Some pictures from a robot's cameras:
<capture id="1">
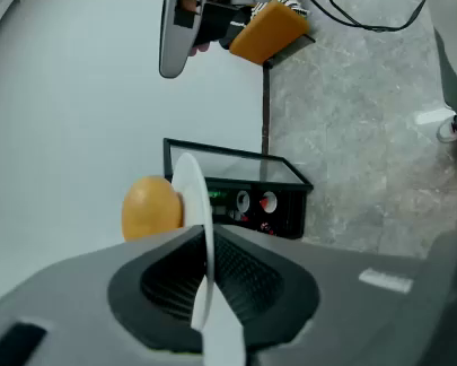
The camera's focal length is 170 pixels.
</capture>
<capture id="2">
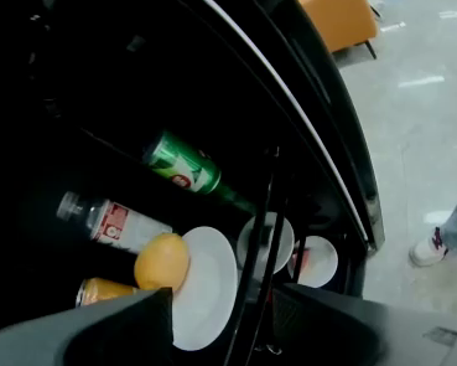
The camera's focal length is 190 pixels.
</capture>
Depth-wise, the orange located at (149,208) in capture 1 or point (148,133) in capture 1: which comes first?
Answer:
The orange located at (149,208) in capture 1
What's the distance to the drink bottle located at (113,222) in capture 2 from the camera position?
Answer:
Roughly 22.1 centimeters
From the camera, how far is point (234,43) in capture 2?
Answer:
Roughly 14.1 centimeters
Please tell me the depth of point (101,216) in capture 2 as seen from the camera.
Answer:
Roughly 21.4 centimeters
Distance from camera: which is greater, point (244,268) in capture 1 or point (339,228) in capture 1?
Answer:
Point (339,228) in capture 1
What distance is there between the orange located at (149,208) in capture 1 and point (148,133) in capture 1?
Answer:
Roughly 109.7 centimeters
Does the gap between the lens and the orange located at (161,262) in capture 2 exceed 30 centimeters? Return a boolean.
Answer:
False
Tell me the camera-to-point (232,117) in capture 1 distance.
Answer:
Roughly 140.8 centimeters
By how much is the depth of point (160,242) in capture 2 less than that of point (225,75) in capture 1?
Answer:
112.3 centimeters
